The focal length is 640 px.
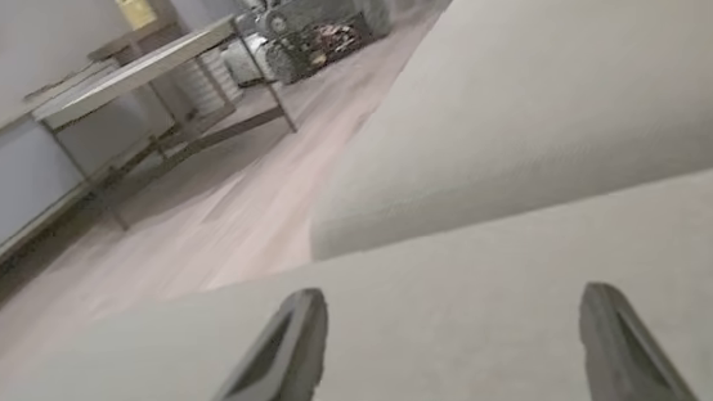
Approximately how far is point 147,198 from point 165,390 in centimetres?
235.8

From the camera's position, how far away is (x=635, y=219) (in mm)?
358

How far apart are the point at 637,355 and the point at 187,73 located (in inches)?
137.03

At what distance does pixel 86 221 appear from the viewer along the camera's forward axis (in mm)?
2867

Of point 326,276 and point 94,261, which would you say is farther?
point 94,261

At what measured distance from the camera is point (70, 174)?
2.69 metres

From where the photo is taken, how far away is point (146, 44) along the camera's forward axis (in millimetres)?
3207

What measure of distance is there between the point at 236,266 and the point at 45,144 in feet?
4.53

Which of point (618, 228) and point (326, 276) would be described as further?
point (326, 276)

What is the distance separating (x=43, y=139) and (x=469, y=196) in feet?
7.89

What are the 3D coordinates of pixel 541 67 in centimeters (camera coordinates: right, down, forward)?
(20.6, -14.9, 70.0)

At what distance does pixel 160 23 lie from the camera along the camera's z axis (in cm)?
322.1

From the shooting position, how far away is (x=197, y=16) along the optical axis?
4.04 metres

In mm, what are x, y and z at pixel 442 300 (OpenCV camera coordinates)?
(51, 60, 375)

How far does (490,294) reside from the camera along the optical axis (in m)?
0.35

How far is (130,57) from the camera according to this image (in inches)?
125.63

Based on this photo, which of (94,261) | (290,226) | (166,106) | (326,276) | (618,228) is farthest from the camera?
(166,106)

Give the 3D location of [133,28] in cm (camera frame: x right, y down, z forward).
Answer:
(-104.3, -80.7, 325.5)

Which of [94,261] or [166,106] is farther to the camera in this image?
[166,106]

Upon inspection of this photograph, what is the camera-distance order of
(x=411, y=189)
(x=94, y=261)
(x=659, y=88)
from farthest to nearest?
(x=94, y=261) → (x=411, y=189) → (x=659, y=88)

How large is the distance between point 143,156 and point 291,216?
162.0 cm

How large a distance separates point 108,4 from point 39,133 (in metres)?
1.15

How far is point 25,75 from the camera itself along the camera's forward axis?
2.99 m
